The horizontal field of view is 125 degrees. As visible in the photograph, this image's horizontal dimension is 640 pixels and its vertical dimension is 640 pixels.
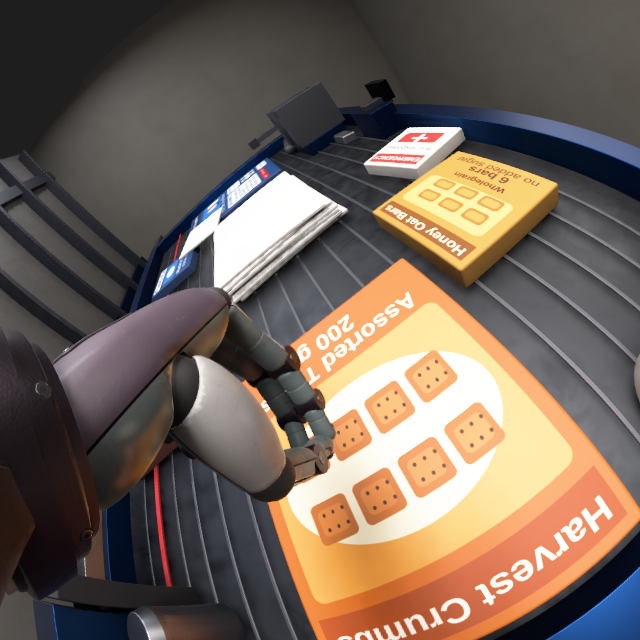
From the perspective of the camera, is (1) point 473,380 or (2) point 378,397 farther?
(2) point 378,397

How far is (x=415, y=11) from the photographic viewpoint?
143.8cm

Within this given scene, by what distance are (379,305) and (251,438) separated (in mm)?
340

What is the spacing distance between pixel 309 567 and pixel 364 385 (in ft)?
0.750

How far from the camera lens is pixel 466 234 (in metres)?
0.390

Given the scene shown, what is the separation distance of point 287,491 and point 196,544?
491 millimetres

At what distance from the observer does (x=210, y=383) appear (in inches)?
3.10

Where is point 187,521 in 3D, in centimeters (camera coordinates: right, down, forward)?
(-25.3, 38.5, 42.6)

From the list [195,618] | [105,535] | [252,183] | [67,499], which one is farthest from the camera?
[252,183]

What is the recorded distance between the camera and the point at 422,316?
13.92 inches

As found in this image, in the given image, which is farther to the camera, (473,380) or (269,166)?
(269,166)

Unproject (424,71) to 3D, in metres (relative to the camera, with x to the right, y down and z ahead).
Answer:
(1.076, -2.558, 2.109)

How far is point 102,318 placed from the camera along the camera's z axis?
1.498 meters

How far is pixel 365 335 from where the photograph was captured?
387 mm

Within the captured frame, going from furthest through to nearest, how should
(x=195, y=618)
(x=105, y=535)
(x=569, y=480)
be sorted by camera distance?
1. (x=105, y=535)
2. (x=195, y=618)
3. (x=569, y=480)

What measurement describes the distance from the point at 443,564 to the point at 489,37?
9.177 feet

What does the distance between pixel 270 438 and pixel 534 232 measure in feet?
1.642

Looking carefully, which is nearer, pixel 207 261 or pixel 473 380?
pixel 473 380

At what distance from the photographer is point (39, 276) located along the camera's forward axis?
1.127 meters

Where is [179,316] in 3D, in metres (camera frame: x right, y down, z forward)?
(-0.046, -0.001, 0.088)

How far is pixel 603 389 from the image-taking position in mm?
216

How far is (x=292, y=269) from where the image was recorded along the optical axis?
690mm

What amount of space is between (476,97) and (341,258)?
2682 millimetres
